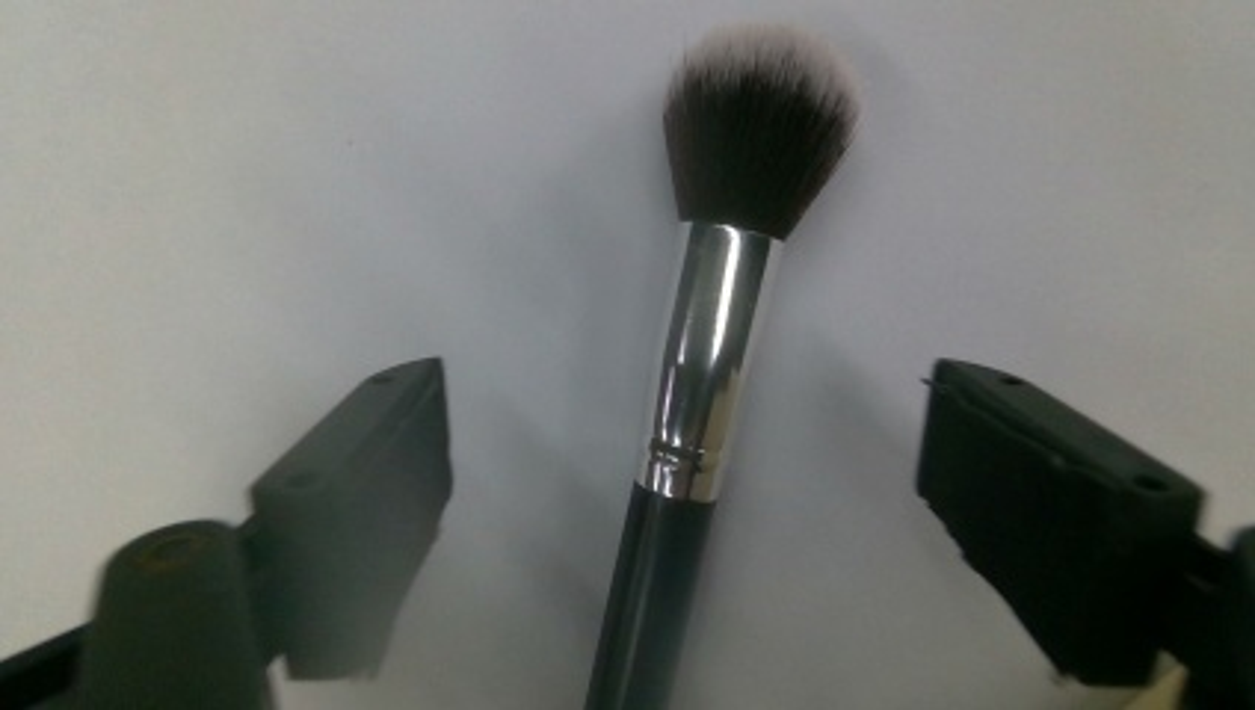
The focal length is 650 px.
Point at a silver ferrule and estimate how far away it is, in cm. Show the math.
Pixel: (729, 255)
Edges: (685, 497), (732, 229)
Size in the image = √((732 - 685)² + (497 - 229)²) = 272 px
Physical size ≈ 4.9 cm
Distance = focal length × physical size / size in the image = 650 × 4.9 / 272 = 11.7 cm
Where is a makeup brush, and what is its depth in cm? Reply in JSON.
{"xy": [759, 113], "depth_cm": 10.5}
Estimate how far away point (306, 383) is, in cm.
14.2
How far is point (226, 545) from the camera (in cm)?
6.1
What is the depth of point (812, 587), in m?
0.134
